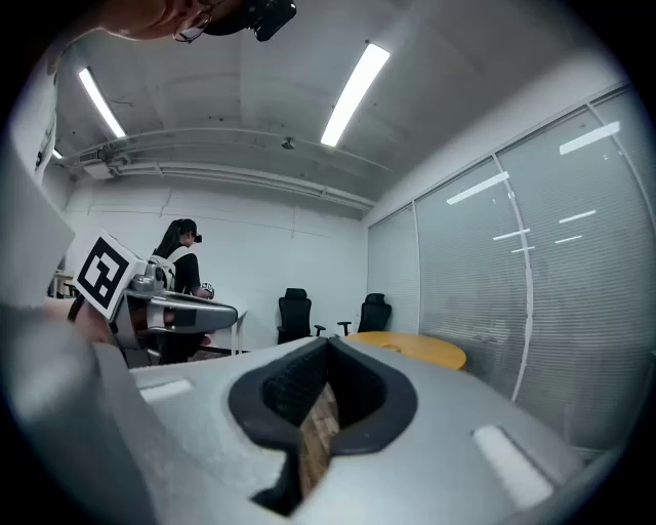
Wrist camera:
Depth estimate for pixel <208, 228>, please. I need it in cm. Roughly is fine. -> 224 cm
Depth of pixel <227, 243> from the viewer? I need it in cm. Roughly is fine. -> 232 cm
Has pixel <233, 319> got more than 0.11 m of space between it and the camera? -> yes
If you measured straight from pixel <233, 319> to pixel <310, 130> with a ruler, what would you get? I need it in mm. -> 2924 mm
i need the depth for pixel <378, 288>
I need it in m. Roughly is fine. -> 2.43 m
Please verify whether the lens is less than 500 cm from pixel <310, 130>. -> yes
